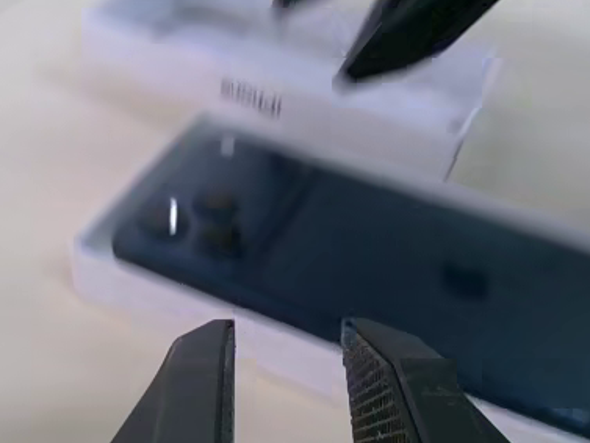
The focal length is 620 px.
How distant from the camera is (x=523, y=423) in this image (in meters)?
0.156

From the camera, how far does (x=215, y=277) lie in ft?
0.564

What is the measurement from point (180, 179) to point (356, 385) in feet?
0.421

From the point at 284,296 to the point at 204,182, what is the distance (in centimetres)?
5.5

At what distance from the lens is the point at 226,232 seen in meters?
0.186

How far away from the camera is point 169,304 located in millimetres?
176

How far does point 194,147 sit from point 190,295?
6.8 cm

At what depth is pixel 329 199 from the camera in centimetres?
21.3

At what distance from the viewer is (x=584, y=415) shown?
158 mm

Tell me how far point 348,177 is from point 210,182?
0.165ft

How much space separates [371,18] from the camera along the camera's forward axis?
0.169 m

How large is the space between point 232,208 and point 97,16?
159 millimetres

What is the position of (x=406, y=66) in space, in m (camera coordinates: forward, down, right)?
(0.171, -0.040, 0.029)

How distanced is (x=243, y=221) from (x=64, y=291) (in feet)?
0.201

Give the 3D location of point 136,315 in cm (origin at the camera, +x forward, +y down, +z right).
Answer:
(18.2, 2.8, -4.8)

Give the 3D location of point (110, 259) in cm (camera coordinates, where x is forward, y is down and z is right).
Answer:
(17.6, 1.1, -5.4)

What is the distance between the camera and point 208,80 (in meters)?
0.284

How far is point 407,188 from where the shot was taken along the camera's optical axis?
0.227 metres
